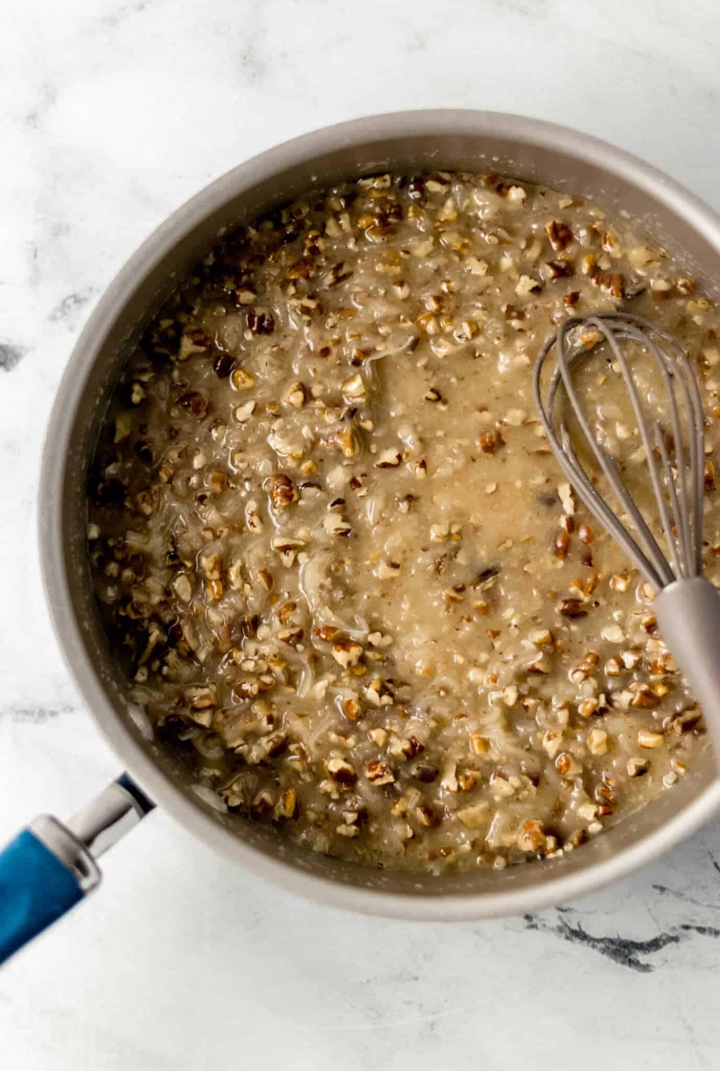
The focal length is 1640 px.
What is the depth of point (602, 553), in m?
0.52
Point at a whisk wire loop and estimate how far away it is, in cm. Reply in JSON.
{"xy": [651, 440], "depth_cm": 52.5}
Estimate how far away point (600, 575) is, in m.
0.52
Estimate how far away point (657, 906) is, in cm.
54.9
